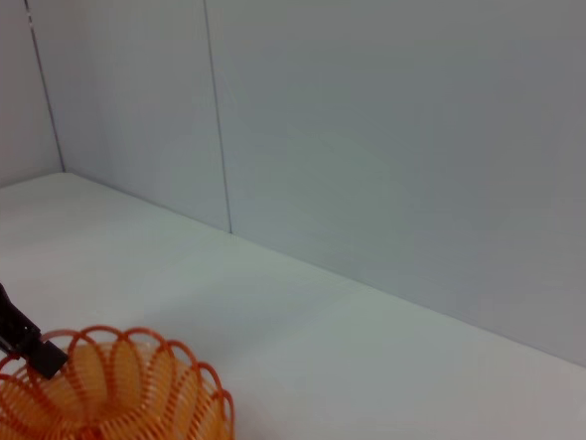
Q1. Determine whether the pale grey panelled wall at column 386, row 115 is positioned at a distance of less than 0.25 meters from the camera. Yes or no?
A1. No

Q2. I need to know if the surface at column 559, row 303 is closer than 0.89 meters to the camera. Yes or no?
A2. Yes

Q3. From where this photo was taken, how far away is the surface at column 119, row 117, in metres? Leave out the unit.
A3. 0.704

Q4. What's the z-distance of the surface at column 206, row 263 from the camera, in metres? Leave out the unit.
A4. 0.580

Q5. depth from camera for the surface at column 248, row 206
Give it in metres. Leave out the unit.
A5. 0.593

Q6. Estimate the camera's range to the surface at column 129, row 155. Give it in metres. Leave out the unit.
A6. 0.720

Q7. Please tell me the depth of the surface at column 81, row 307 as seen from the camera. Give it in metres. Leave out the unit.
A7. 0.519

